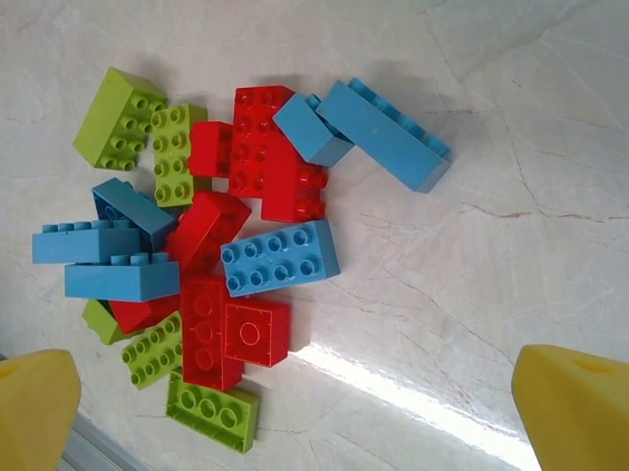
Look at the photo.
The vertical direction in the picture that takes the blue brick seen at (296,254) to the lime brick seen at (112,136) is up.
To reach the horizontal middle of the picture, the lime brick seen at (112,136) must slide right.
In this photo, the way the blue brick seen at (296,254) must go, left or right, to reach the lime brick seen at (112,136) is left.
